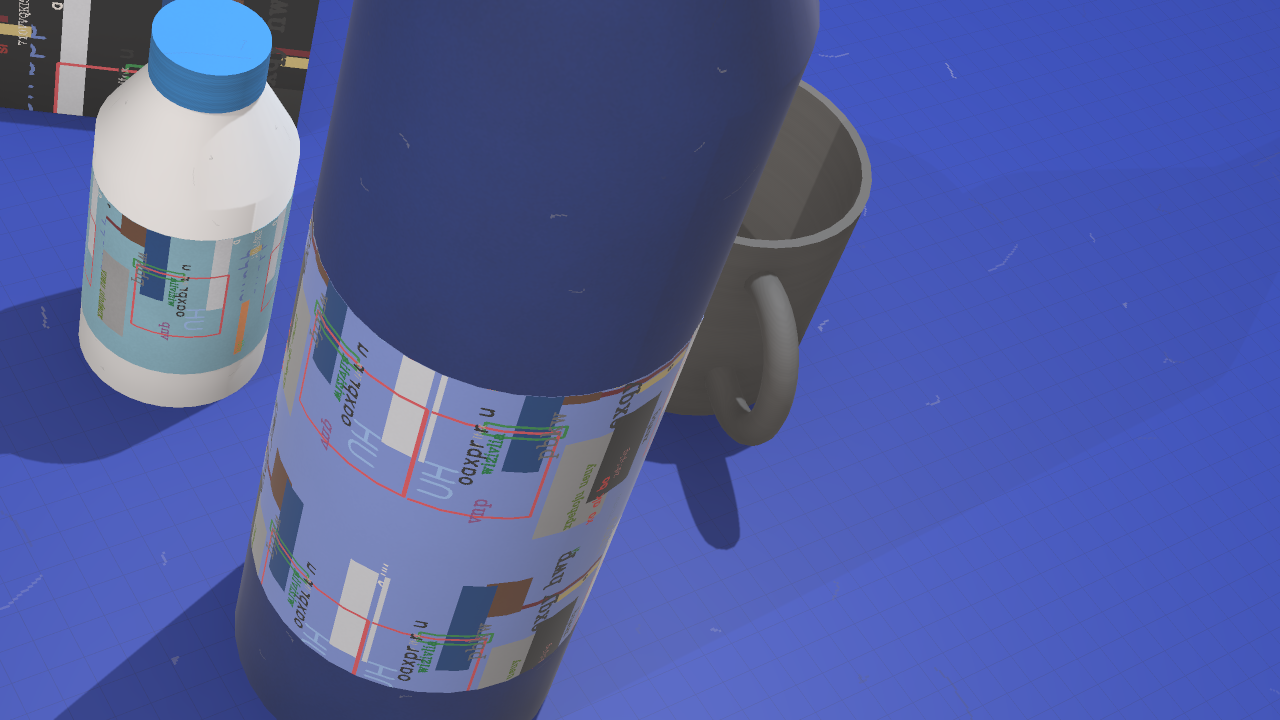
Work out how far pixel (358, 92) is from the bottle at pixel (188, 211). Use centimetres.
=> ~15.2 cm
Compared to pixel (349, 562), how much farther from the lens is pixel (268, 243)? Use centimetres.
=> ~8.5 cm
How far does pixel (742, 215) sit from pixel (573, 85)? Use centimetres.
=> ~6.8 cm
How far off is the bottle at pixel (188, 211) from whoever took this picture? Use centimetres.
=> ~53.6 cm
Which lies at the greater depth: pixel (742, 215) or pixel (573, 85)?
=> pixel (742, 215)
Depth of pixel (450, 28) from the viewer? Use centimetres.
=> ~36.8 cm
